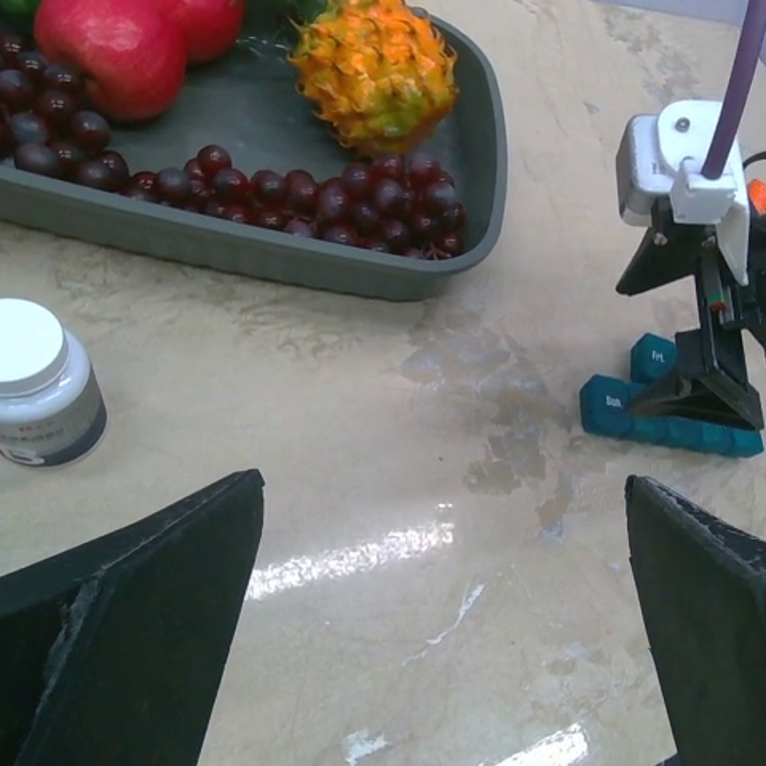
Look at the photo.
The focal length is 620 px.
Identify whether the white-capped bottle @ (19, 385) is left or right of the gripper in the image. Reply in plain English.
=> Going by the photo, left.
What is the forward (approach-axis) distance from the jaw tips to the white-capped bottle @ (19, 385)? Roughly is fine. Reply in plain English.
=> Close to 8 centimetres.
